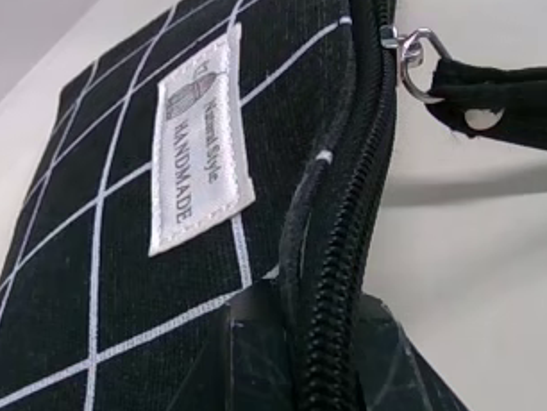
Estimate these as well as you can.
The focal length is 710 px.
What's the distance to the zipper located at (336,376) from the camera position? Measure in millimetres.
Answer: 71 millimetres
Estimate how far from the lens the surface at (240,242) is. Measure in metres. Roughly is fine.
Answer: 0.12 metres
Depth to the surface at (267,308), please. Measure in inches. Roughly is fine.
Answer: 3 inches
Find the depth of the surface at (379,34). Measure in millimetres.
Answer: 133 millimetres
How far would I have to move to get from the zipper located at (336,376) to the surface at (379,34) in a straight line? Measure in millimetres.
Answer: 79 millimetres
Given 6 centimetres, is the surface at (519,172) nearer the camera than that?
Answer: no
